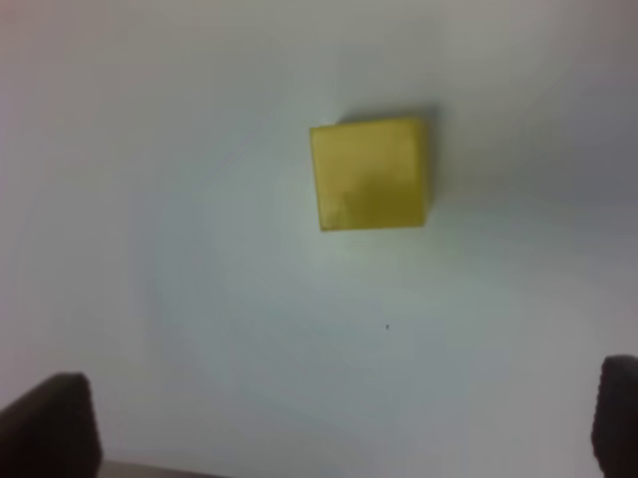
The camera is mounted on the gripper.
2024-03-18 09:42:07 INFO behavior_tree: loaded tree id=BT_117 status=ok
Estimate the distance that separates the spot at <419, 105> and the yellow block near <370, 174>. 5.7 centimetres
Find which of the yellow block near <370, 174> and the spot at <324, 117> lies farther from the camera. The spot at <324, 117>
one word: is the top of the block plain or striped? plain
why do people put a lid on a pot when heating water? It traps heat and steam so the water boils faster.
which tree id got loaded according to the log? BT_117
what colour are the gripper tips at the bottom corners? black
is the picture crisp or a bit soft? It's a bit soft, with slightly blurry edges.
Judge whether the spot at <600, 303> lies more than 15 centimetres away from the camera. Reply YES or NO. YES
